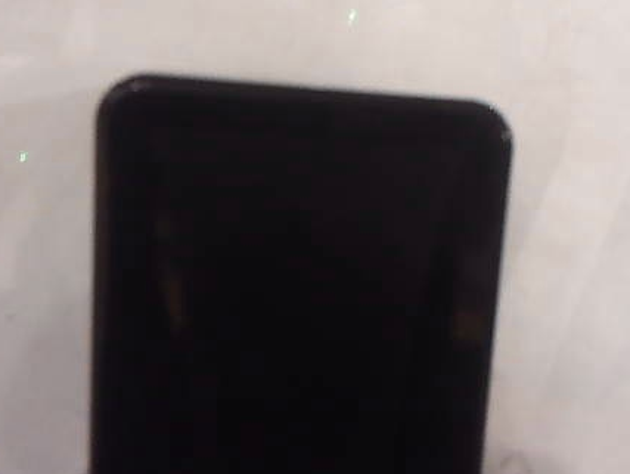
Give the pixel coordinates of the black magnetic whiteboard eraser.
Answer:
[300,310]

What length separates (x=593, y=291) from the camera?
117 mm

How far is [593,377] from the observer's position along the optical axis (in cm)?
12.1

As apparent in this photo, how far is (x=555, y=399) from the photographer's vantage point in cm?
12.1

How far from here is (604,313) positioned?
11.8cm

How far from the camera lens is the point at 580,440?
123 mm

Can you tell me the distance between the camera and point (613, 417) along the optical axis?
0.123m

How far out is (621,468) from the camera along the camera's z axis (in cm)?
12.5

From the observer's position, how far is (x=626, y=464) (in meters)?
0.125
